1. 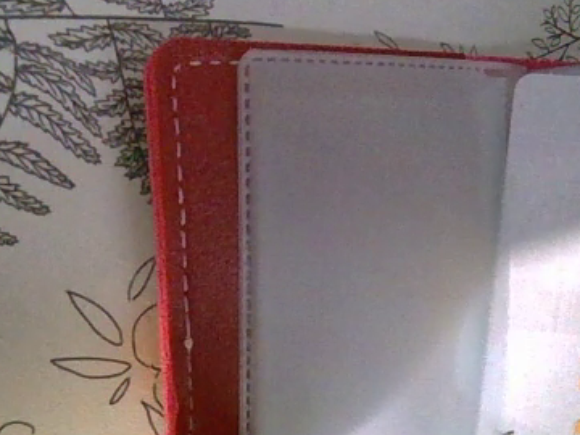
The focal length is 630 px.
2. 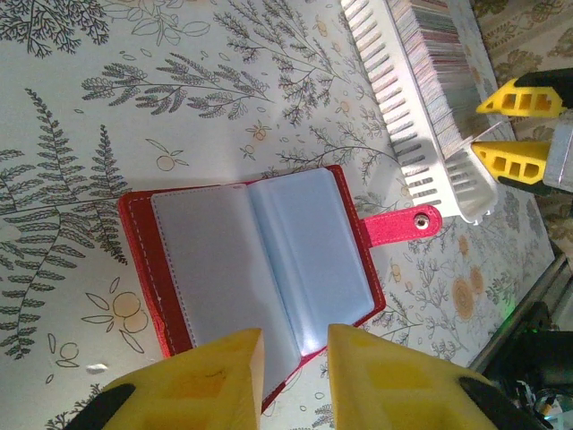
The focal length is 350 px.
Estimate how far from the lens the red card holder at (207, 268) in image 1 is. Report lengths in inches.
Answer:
3.5 in
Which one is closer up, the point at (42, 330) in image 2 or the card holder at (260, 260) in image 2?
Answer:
The point at (42, 330) in image 2
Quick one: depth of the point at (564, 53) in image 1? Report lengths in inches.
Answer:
5.4 in
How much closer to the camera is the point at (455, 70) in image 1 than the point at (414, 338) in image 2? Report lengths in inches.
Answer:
6.2 in
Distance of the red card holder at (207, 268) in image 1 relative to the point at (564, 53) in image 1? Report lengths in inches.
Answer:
3.7 in
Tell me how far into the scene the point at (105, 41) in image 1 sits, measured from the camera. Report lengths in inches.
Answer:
3.3 in
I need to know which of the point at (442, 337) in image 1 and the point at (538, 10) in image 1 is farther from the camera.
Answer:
The point at (538, 10) in image 1
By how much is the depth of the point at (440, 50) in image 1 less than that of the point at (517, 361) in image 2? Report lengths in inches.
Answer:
9.2 in
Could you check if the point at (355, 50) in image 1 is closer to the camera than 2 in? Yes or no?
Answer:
No
